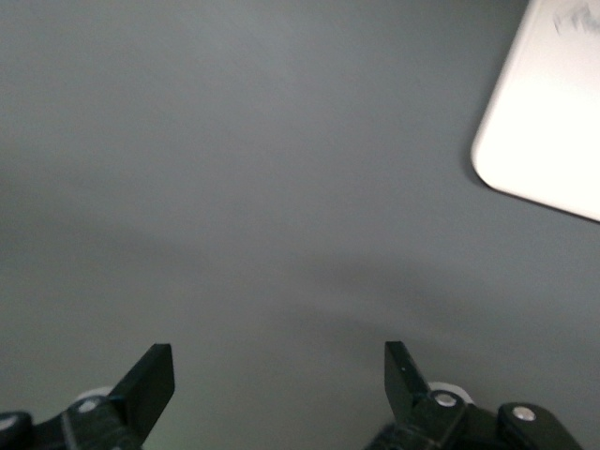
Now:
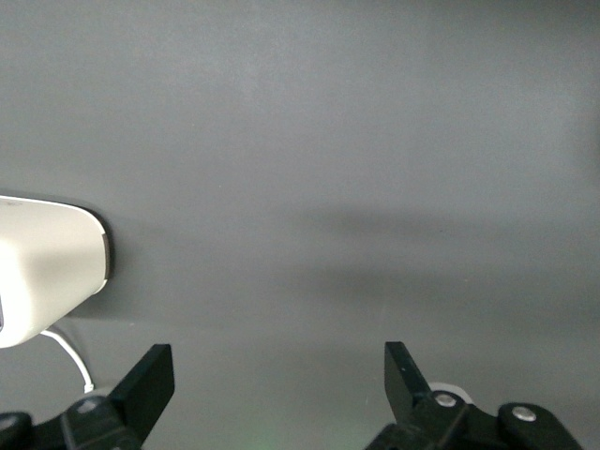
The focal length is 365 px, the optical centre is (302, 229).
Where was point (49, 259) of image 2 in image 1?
out of view
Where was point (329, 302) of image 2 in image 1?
[119, 265]
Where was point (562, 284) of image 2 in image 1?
[393, 302]
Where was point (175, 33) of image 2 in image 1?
out of view
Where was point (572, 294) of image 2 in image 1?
[404, 318]
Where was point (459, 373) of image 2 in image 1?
[263, 389]
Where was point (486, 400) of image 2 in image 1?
[292, 431]
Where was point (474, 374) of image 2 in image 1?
[281, 395]
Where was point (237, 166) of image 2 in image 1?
[30, 75]
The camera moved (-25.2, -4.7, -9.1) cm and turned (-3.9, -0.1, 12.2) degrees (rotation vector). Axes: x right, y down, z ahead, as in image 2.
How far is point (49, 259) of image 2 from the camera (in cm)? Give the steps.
In image 1: out of view, so can't triangulate
Estimated depth ~ 41.3 cm
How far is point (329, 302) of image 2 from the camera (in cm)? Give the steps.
In image 1: (119, 265)
Lens distortion: small
Without the rotation = (119, 265) rotated by (3.9, 0.1, -12.2) degrees = (130, 278)
Shift in x = 130 - 329 = -199 px
Pixels from centre = 130 - 302 = -172 px
Depth = (focal length * move right - pixels from centre * move ahead) / shift = (365 * (-25.2) - (-172) * (-9.1)) / (-199) = (-9198 - 1565.2) / (-199) = -10763.2 / (-199) = 54.1 cm
